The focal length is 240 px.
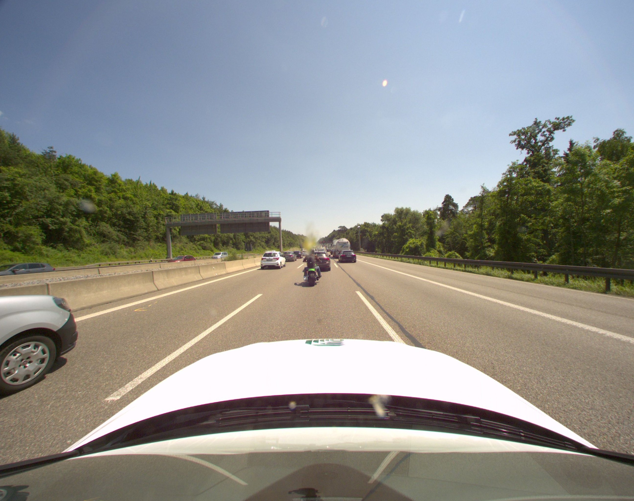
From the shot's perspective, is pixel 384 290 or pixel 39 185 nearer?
pixel 384 290

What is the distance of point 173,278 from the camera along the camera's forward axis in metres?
10.7

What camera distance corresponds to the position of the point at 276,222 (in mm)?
44798

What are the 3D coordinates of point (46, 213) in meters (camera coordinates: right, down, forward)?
(-35.56, -4.51, 30.64)

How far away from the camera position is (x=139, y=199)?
50508mm

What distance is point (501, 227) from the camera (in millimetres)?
24868

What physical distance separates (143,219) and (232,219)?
19786 mm

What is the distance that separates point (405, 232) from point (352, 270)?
4358cm

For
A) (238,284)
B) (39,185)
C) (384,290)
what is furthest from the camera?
(39,185)

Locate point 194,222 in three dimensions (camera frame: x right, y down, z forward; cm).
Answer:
(-2357, -488, 4402)

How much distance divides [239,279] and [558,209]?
82.5 feet

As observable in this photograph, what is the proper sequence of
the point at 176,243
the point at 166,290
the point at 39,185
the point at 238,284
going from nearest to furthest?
the point at 166,290
the point at 238,284
the point at 39,185
the point at 176,243

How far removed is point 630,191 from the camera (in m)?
16.2

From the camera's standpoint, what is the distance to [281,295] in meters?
8.23

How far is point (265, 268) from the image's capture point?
2135 cm

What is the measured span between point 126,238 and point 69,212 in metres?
12.6

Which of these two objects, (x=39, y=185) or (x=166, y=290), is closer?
(x=166, y=290)

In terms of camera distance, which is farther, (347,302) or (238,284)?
(238,284)

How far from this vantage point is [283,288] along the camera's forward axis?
9.68m

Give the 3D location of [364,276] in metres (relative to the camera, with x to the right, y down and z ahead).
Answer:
(2.40, 1.54, 13.37)

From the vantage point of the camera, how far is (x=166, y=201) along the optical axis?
220 ft

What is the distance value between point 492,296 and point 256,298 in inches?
293

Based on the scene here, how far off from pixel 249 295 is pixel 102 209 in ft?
146
